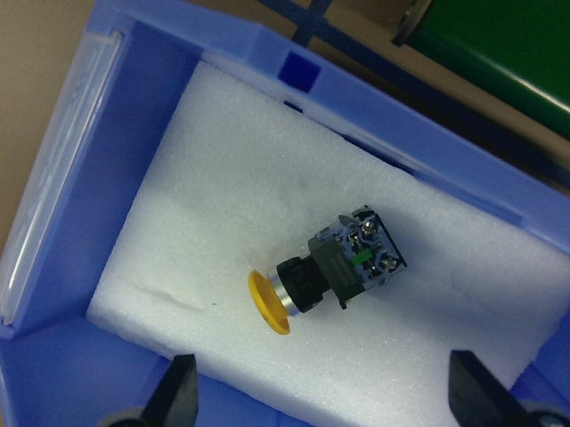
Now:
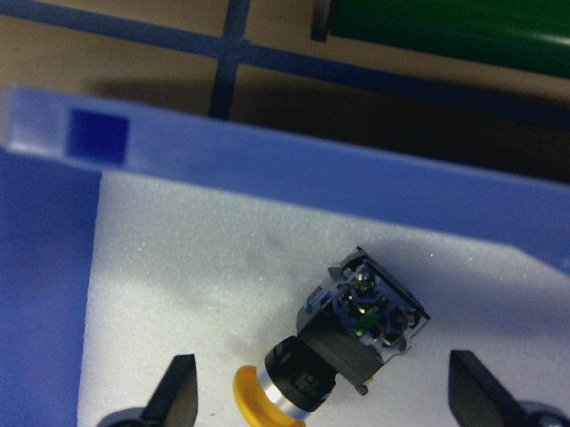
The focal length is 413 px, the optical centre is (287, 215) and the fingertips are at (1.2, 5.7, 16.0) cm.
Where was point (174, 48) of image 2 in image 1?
[266, 4]
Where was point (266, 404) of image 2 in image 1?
[273, 297]
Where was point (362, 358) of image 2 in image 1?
[351, 282]
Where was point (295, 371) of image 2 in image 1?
[302, 278]
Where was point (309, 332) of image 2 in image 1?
[319, 253]
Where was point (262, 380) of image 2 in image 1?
[273, 280]
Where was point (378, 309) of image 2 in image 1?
[373, 250]
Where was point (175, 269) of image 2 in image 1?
[220, 182]
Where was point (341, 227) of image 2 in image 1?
[357, 187]
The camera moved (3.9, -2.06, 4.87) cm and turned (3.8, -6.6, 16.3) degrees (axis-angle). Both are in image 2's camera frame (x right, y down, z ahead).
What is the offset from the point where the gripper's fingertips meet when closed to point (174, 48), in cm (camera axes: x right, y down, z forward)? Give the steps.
Same point in image 1: (266, 4)
Lens distortion: small
Corrected for the turn = (266, 4) rotated by (-3.8, 6.6, -16.3) degrees = (260, 46)
Parallax in x = 260 - 174 = 86 px
Pixels from centre = 260 - 287 = -27 px
Depth = (focal length * move right - pixels from centre * move ahead) / parallax = (413 * 3.9 - (-27) * 4.87) / 86 = (1610.7 - (-131.49)) / 86 = 1742.19 / 86 = 20.3 cm
Right of the camera = (x - centre x) * depth / focal length = (174 - 287) * 20.3 / 413 = -5.6 cm
Down from the camera = (y - centre y) * depth / focal length = (48 - 215) * 20.3 / 413 = -8.2 cm
From the fingertips = (right, down, depth) - fingertips = (-5.6, -8.2, 20.3) - (1.2, 5.7, 16.0) = (-6.8, -13.9, 4.3) cm
Between the fingers? no
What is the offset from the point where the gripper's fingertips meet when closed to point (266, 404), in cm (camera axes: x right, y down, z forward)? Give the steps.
Same point in image 1: (273, 297)
Lens distortion: small
Corrected for the turn = (273, 297) rotated by (-3.8, 6.6, -16.3) degrees = (348, 320)
Parallax in y = 320 - 404 = -84 px
Pixels from centre = 320 - 215 = 105 px
Depth = (focal length * move down - pixels from centre * move ahead) / parallax = (413 * (-2.06) - 105 * 4.87) / (-84) = (-850.78 - 511.35) / (-84) = -1362.13 / (-84) = 16.2 cm
Right of the camera = (x - centre x) * depth / focal length = (266 - 287) * 16.2 / 413 = -0.8 cm
Down from the camera = (y - centre y) * depth / focal length = (404 - 215) * 16.2 / 413 = 7.4 cm
From the fingertips = (right, down, depth) - fingertips = (-0.8, 7.4, 16.2) - (1.2, 5.7, 16.0) = (-2.0, 1.7, 0.2) cm
Between the fingers? maybe
